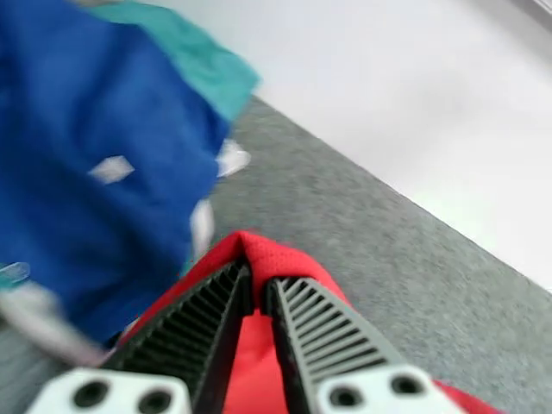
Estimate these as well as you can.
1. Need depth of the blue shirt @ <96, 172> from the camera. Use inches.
10.1 in
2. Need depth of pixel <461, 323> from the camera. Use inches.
17.5 in
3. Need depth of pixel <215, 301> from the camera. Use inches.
4.2 in
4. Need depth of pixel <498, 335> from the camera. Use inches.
18.2 in
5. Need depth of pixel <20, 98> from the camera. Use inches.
9.8 in
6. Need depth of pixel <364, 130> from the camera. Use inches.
20.6 in
